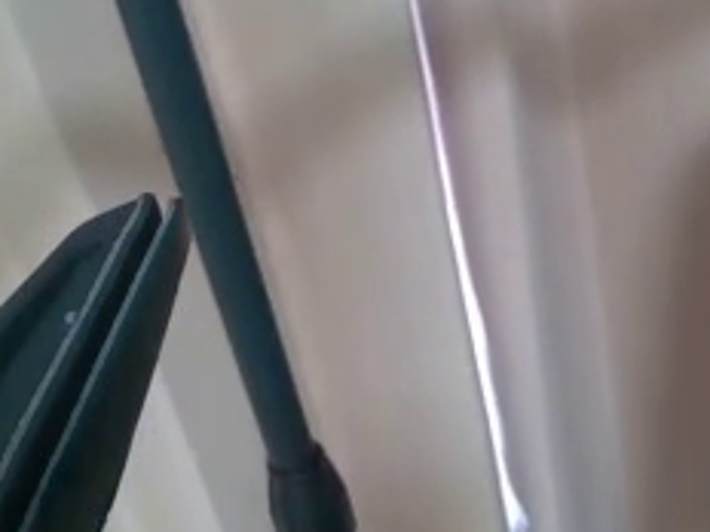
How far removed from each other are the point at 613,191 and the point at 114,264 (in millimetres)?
540

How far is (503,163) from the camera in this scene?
2.166ft

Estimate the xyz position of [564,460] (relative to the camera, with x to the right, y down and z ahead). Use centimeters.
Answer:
(16.9, 15.9, 80.4)

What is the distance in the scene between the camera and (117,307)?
0.601 ft

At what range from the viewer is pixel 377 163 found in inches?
25.70

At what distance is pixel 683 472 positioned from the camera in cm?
84.9

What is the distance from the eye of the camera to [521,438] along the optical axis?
78.7 cm

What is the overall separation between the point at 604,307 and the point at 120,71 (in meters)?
0.375

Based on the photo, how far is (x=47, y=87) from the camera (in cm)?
59.9

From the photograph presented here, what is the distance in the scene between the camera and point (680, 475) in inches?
33.45

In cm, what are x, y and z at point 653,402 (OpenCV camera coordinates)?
(24.2, 11.1, 79.6)

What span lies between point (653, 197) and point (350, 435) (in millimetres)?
285

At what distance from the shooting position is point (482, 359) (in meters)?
0.743

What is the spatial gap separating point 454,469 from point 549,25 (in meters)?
0.367

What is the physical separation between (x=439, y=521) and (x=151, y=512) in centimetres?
22.8

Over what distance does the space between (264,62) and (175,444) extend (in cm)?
29.6

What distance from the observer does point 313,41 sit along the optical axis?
604 mm

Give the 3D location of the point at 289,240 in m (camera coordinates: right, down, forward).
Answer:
(-0.044, -0.017, 0.664)
